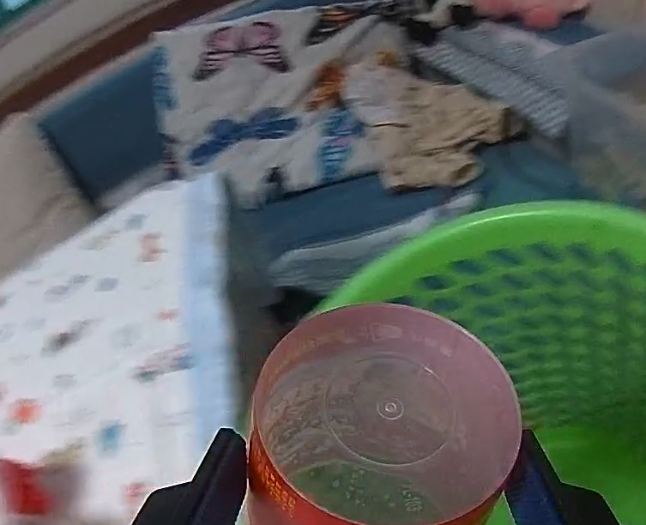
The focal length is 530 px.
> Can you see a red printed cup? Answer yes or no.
yes
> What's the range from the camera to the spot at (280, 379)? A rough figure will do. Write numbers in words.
eleven centimetres
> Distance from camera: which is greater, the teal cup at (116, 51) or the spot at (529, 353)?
no teal cup in view
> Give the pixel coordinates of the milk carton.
not found
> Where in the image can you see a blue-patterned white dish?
blue-patterned white dish not visible
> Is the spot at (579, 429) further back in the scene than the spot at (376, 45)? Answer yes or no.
no
